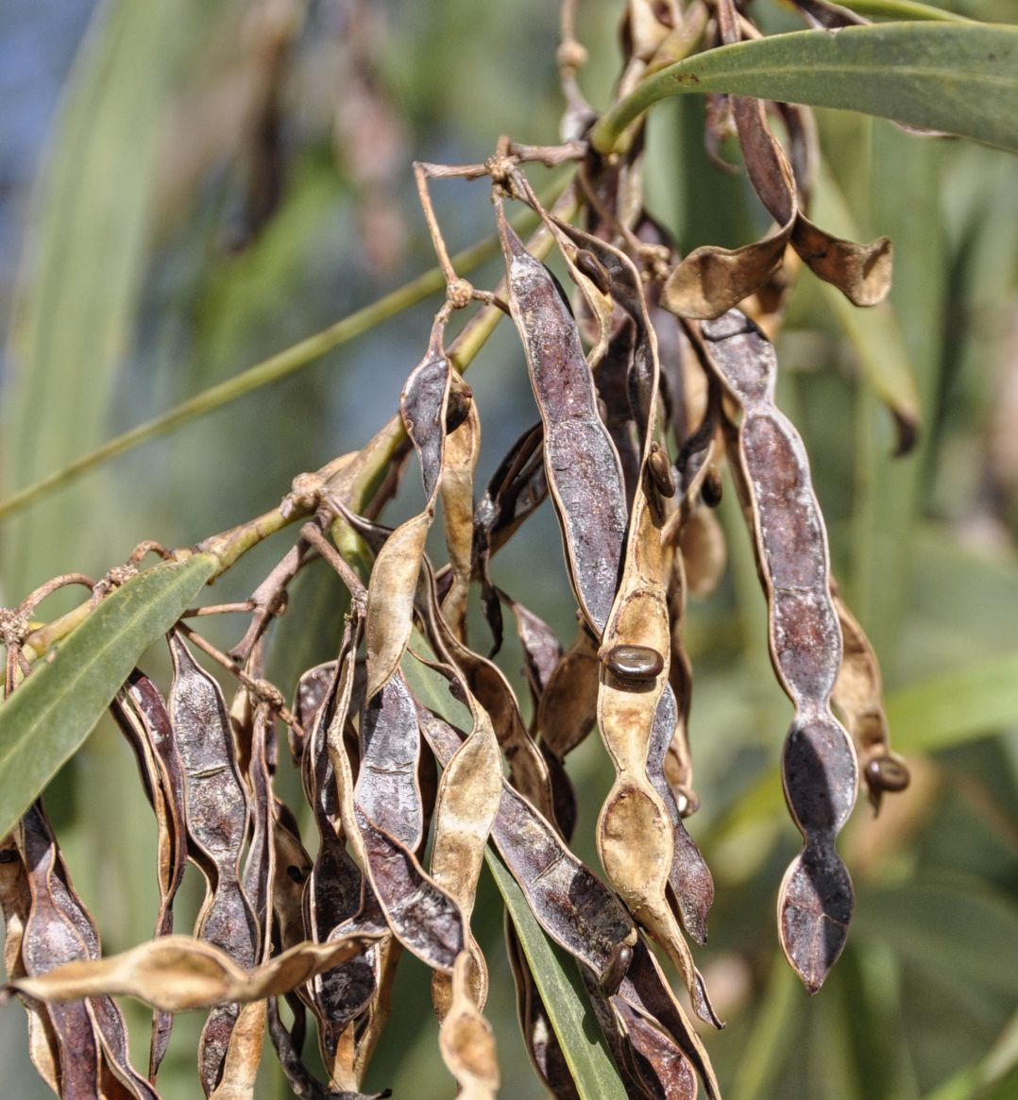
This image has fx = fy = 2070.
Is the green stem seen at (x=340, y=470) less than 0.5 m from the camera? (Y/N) Y
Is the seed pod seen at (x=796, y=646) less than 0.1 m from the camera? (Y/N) N
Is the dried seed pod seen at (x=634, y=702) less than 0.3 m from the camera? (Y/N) Y
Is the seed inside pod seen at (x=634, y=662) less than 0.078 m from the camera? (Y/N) N
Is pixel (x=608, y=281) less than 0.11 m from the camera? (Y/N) N
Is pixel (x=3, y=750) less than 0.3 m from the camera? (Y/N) Y
